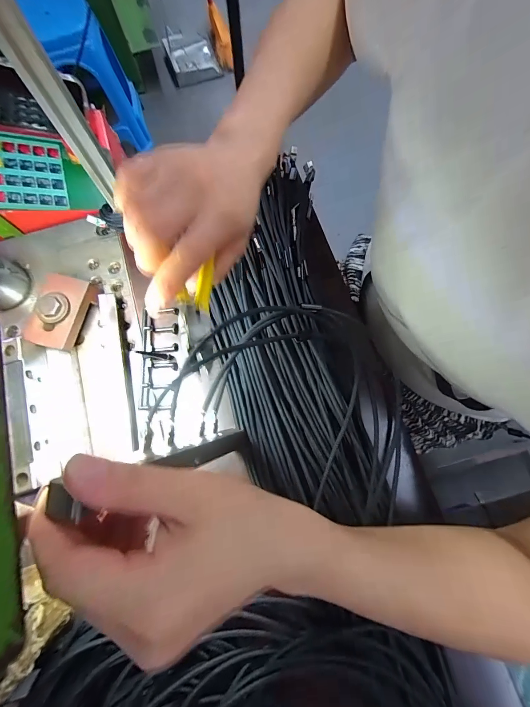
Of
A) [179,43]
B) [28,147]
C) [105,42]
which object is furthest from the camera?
[179,43]

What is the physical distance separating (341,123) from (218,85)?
1.64 meters

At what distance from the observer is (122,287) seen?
0.34m

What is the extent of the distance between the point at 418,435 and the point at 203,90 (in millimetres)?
1920

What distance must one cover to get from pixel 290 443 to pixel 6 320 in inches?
13.36

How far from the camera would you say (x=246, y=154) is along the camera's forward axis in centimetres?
23.2

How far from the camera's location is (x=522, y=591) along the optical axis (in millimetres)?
187

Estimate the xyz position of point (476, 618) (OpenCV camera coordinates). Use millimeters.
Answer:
(128, 161, 183)

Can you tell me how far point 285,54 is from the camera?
0.24m

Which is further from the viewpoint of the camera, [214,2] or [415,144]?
[214,2]

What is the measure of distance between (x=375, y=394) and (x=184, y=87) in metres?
1.91

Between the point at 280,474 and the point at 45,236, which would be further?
the point at 45,236

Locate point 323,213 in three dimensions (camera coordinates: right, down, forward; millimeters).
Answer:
(93, -225, 483)

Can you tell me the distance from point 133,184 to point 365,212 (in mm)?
402

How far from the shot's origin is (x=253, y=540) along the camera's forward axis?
14.0 centimetres

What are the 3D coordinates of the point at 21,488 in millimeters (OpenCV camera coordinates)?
(-195, 109, 241)

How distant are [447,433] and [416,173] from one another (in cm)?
38.3

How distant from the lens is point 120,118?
48.66 inches

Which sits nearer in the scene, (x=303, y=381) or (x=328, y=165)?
(x=303, y=381)

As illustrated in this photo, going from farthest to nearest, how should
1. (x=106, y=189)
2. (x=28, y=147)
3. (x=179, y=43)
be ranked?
(x=179, y=43)
(x=28, y=147)
(x=106, y=189)

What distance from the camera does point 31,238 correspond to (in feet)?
1.18

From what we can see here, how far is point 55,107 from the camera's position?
0.750 feet

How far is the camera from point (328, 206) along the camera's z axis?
47.7 cm
